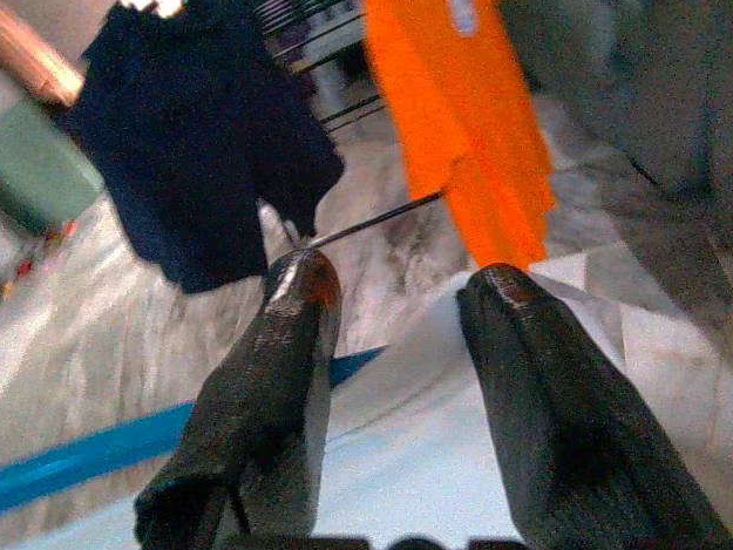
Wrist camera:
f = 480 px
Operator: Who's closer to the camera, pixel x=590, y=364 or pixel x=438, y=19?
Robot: That's pixel x=590, y=364.
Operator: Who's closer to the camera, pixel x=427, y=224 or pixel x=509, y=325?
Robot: That's pixel x=509, y=325.
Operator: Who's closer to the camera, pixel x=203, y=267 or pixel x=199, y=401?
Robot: That's pixel x=199, y=401.
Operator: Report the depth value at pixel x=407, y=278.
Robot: Around 1086 millimetres.
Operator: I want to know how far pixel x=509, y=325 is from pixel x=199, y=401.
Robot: Somewhere around 47 millimetres.
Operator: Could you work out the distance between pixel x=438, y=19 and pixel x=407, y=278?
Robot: approx 629 millimetres
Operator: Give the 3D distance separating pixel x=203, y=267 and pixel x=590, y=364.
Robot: My estimate is 702 millimetres.
